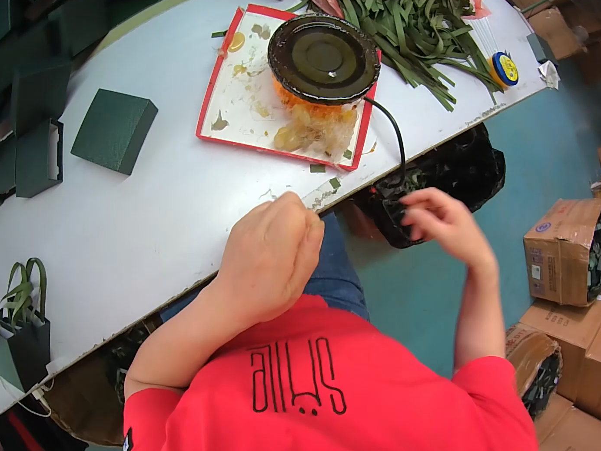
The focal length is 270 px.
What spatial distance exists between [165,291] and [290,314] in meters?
0.166

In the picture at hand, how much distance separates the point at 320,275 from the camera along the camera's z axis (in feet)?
1.469

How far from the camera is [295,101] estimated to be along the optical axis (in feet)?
0.848

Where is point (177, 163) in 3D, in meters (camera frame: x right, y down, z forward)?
(-0.148, -0.076, 0.291)

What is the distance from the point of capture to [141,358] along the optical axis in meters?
0.248

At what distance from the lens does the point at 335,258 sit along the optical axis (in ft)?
1.544

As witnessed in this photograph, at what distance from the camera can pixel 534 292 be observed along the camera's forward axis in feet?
3.997

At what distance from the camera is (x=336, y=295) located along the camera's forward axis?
43.8 cm

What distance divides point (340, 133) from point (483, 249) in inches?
9.41

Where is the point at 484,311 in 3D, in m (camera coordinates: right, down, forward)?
(0.254, 0.117, 0.292)

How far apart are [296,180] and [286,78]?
0.122 m

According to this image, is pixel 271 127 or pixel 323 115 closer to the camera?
pixel 323 115

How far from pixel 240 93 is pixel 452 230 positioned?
0.318 m

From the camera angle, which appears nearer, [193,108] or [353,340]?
[353,340]

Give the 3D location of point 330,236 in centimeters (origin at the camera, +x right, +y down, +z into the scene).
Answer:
(5.4, 2.0, 48.8)

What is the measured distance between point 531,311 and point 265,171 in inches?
74.53

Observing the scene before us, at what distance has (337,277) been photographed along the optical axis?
0.458 m

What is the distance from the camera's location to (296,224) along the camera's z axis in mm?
187

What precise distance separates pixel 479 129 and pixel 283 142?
2.523 ft

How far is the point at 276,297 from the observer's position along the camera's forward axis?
0.193 metres

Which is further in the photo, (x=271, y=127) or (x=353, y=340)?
(x=271, y=127)
